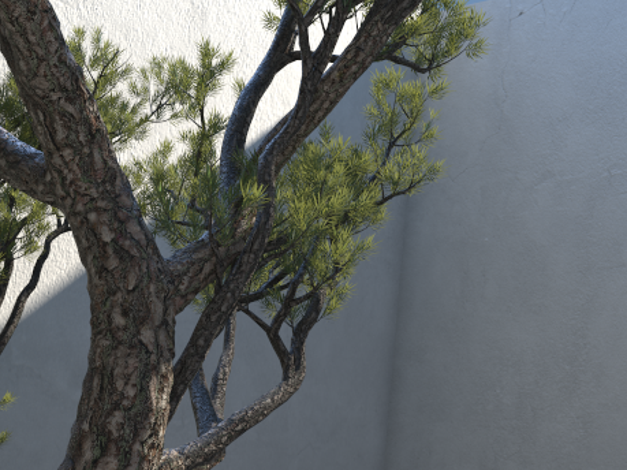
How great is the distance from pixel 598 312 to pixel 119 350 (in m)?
3.04

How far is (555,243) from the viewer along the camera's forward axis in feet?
14.9

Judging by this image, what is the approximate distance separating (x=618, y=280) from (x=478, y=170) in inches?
29.8

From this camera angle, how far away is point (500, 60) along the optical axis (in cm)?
486

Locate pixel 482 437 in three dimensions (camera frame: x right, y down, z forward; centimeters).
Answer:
(63, 76, 458)

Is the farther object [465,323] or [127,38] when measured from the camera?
[465,323]

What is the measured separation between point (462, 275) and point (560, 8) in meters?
1.05

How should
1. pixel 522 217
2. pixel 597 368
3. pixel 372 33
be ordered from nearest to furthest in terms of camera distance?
1. pixel 372 33
2. pixel 597 368
3. pixel 522 217

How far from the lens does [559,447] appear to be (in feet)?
14.3

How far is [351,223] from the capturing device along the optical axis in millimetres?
2325

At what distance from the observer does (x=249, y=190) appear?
175 centimetres

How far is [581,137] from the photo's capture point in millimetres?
4563

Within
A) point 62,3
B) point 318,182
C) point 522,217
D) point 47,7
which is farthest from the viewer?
point 522,217

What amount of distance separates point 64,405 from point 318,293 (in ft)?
5.57

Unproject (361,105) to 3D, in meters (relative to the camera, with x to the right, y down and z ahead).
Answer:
(0.18, -0.50, 4.83)

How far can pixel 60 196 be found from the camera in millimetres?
1707

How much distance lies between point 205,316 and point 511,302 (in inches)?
119

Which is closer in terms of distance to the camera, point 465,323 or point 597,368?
point 597,368

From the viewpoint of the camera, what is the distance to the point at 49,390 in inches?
143

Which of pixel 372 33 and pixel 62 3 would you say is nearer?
pixel 372 33

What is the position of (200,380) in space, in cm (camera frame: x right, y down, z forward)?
(-20, 25, 210)

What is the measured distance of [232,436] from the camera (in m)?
1.91

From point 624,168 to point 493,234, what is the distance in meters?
0.55
